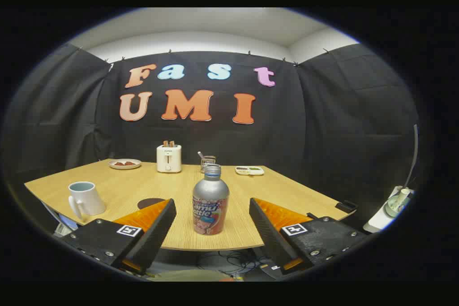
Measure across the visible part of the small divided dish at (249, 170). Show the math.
True span ≈ 15.7 cm
Edges: (234, 170), (264, 171)
Apparent span = √((264 − 234)² + (171 − 170)²) = 30 px
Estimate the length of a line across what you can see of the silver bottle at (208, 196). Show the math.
True span ≈ 6.3 cm
Edges: (192, 194), (228, 199)
Apparent span = √((228 − 192)² + (199 − 194)²) = 36 px
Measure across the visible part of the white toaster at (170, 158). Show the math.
True span ≈ 12.6 cm
Edges: (156, 158), (181, 158)
Apparent span = 181 − 156 = 25 px
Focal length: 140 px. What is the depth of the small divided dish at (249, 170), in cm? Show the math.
Depth = focal length × true span ÷ apparent span = 140 × 15.7 ÷ 30 = 73.3 cm
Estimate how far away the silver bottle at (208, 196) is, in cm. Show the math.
Depth = focal length × true span ÷ apparent span = 140 × 6.3 ÷ 36 = 24.5 cm
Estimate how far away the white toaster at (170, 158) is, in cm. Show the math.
Depth = focal length × true span ÷ apparent span = 140 × 12.6 ÷ 25 = 70.6 cm
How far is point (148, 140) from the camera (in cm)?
96.5
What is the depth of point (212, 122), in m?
0.922
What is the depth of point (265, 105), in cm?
88.2
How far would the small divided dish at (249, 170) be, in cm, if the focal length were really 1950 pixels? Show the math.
Depth = focal length × true span ÷ apparent span = 1950 × 15.7 ÷ 30 = 1020.5 cm
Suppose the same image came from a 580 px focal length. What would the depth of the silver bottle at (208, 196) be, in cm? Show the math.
Depth = focal length × true span ÷ apparent span = 580 × 6.3 ÷ 36 = 101.5 cm
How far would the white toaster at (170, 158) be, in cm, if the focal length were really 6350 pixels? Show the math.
Depth = focal length × true span ÷ apparent span = 6350 × 12.6 ÷ 25 = 3200.4 cm
